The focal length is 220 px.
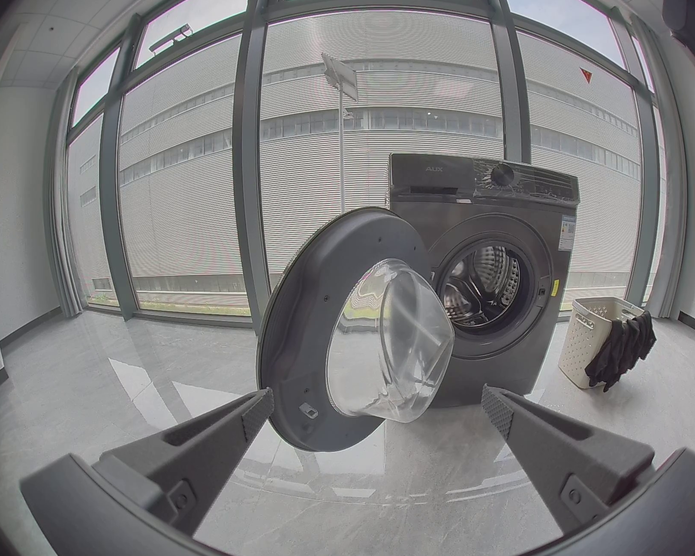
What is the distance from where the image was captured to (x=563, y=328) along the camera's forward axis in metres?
1.036

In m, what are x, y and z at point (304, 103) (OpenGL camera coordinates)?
(-0.259, 0.962, -1.041)

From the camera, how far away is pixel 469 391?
2.160 ft

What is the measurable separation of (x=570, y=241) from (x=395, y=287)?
0.632 m

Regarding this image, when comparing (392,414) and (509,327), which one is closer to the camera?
(392,414)

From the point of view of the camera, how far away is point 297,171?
1161 mm

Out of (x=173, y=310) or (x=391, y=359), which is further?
(x=173, y=310)

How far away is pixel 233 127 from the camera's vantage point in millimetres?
975

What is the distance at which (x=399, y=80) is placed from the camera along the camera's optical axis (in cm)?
92.8

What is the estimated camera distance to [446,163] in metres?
0.472

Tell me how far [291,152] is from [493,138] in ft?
3.704

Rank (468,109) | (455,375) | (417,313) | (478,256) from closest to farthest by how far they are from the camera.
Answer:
(417,313)
(455,375)
(478,256)
(468,109)

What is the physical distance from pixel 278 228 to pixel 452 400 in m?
1.222

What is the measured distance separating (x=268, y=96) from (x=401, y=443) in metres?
1.765

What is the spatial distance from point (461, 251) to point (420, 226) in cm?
12.9

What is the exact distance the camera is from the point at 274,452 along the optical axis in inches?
23.15

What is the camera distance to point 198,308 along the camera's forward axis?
4.943 feet

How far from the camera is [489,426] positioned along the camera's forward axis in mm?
582

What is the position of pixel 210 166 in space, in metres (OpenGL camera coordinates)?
(-0.864, 0.684, -1.196)

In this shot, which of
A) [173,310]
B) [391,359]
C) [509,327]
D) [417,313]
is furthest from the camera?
[173,310]

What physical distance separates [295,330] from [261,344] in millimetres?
42

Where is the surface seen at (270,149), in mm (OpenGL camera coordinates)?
(-450, 726, -1143)
